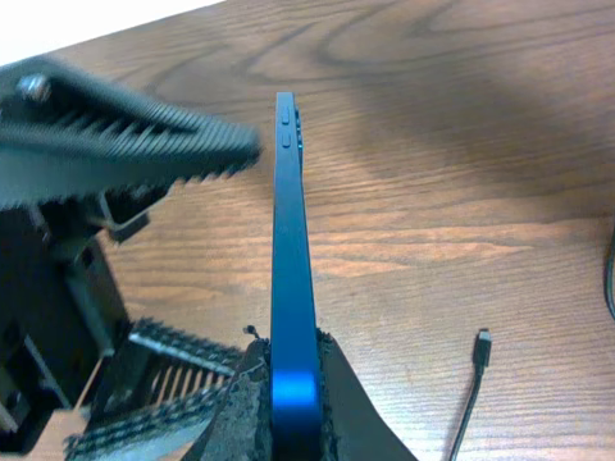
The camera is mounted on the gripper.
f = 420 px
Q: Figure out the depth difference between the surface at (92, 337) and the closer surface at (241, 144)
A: 2.5in
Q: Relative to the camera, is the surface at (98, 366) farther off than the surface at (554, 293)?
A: Nope
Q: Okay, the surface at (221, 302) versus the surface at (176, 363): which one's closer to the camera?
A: The surface at (176, 363)
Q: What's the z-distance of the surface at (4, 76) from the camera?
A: 4.1in
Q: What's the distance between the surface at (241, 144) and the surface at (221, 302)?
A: 13.1in
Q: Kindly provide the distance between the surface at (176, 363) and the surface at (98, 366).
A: 1.3in
